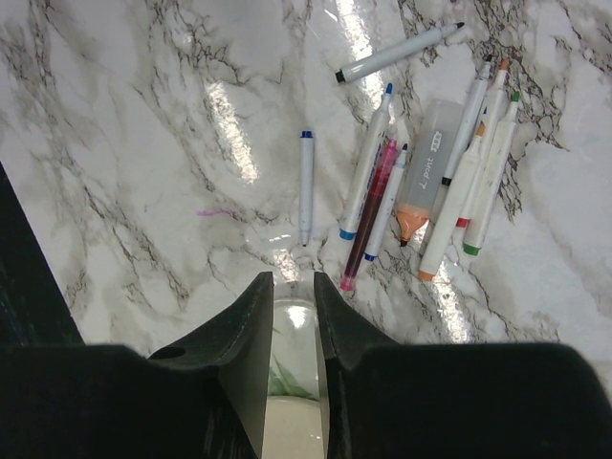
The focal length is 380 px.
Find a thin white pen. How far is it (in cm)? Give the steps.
Position in the image: (375, 241)
Edges: (368, 260), (407, 143)
Size in pixels = sqrt((407 - 368)^2 + (260 - 143)^2) = 123 px
Actual size ≈ 8.8 cm
Distance from the camera = focal length * actual size / size in pixels = 380 * 8.8 / 123 = 27.2 cm
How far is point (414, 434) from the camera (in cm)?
3.0
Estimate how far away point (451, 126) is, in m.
0.248
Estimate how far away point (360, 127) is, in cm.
26.8
